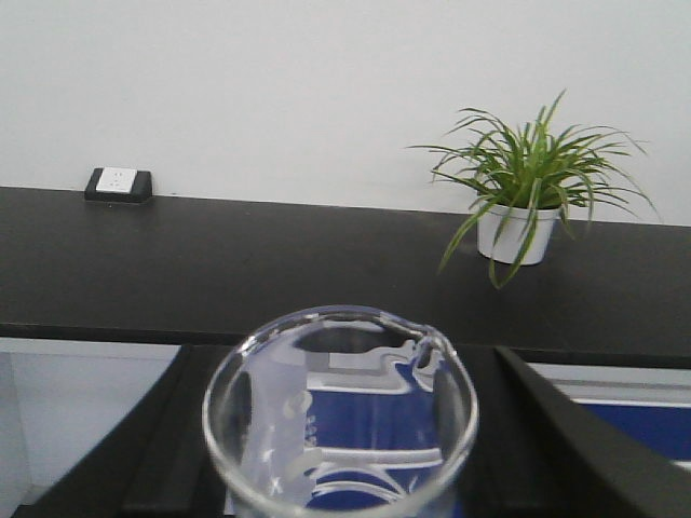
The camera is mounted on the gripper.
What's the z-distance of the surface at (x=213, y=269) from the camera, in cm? 99.3
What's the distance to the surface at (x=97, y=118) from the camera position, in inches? 54.3
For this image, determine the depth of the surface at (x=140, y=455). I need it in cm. 8.1
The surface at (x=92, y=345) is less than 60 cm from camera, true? No.
